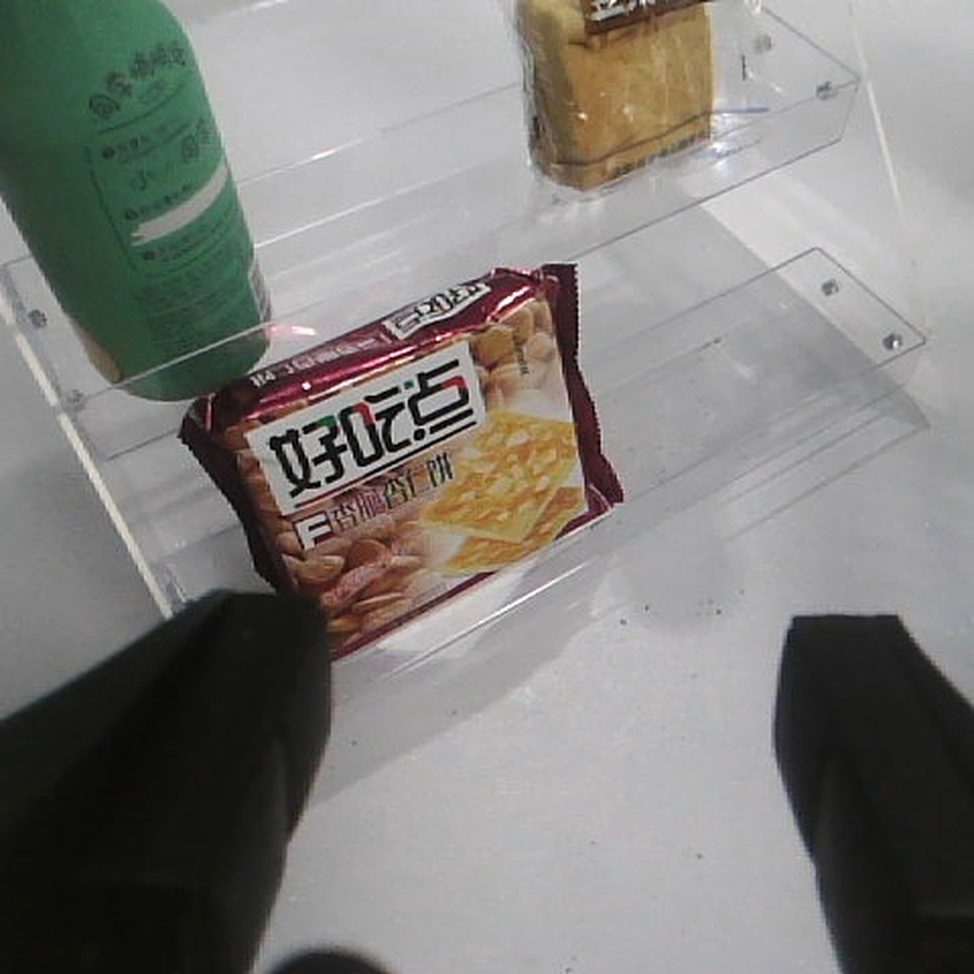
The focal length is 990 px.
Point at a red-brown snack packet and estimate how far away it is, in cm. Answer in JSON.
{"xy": [408, 457], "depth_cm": 35.1}
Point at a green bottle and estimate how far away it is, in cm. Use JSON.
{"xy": [78, 96], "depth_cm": 26.4}
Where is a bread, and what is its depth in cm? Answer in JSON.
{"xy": [619, 96], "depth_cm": 39.0}
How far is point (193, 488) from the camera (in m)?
0.455
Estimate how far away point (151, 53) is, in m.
0.272
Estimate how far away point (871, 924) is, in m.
0.081
